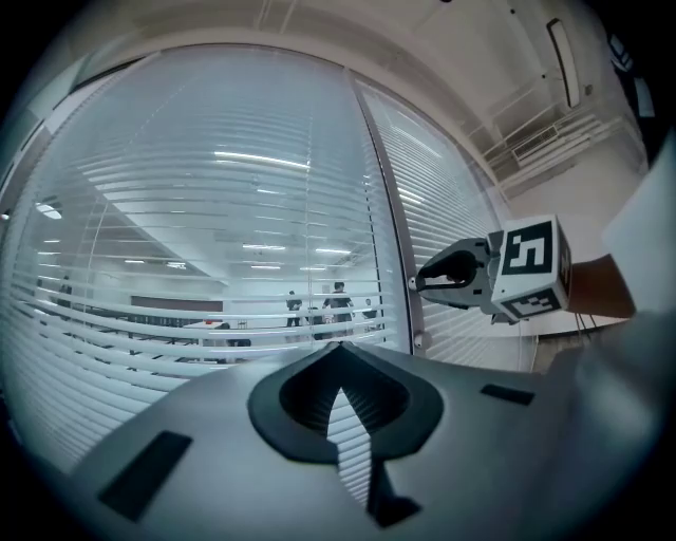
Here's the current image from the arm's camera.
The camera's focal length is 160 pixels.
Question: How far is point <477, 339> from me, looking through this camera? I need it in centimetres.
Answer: Looks like 34.3 centimetres.

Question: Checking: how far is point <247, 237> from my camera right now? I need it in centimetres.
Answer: The camera is 18.6 centimetres from point <247, 237>.

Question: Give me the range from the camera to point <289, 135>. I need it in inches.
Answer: Approximately 9.7 inches.

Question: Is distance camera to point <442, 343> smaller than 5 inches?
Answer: No.

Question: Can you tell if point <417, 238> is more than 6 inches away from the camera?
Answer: Yes.

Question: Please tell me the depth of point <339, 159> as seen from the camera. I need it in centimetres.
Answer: Looks like 28.1 centimetres.

